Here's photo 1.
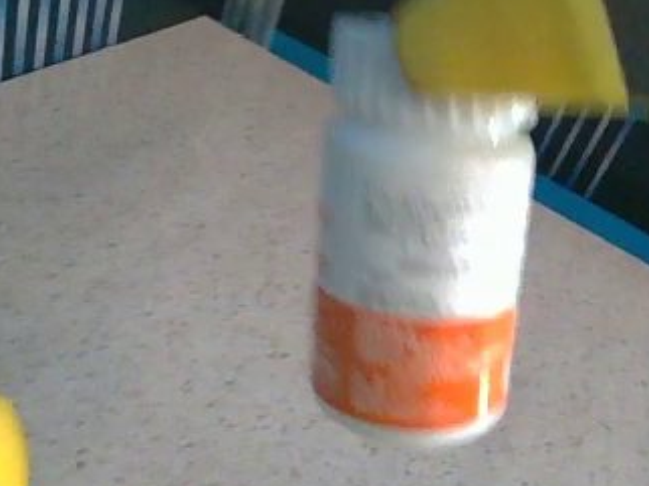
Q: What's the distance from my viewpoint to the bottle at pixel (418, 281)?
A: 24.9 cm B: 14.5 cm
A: B
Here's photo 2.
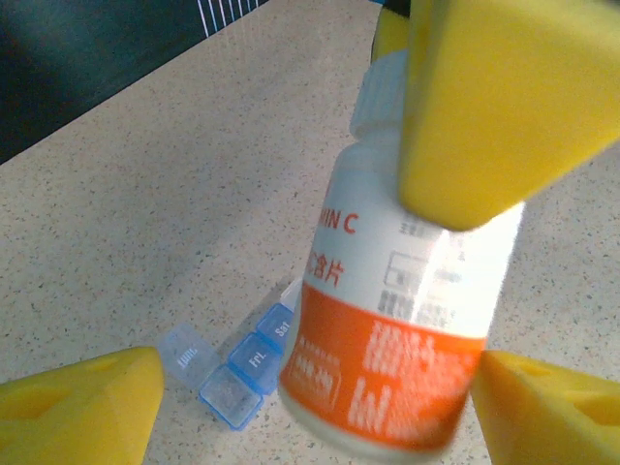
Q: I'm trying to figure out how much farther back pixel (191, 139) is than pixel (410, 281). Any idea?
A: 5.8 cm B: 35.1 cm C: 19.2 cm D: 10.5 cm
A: B
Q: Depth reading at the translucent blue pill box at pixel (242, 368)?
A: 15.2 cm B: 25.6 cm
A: B
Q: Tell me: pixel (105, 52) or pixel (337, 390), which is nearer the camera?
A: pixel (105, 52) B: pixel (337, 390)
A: B
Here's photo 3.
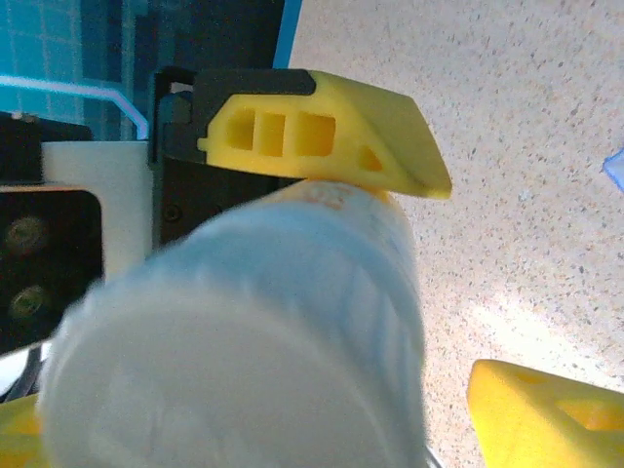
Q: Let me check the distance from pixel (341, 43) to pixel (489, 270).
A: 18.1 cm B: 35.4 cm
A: B
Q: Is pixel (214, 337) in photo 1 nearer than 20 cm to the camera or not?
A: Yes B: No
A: B
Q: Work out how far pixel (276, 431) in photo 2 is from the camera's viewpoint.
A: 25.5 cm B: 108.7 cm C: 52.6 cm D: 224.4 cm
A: A
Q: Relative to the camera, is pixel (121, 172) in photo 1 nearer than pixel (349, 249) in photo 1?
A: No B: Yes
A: A
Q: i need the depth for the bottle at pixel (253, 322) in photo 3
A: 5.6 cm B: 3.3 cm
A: B
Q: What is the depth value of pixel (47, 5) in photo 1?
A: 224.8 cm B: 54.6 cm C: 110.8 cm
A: B
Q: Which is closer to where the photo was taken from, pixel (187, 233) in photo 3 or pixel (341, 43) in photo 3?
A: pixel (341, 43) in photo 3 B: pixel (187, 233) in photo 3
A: B
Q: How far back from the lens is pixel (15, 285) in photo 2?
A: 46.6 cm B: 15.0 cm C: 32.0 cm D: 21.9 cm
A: C
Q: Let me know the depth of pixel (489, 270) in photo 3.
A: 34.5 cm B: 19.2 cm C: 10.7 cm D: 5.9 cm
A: A
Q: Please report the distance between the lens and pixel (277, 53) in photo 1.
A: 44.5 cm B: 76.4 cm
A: B
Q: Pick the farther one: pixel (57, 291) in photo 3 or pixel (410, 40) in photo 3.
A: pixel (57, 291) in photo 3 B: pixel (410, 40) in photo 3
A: B
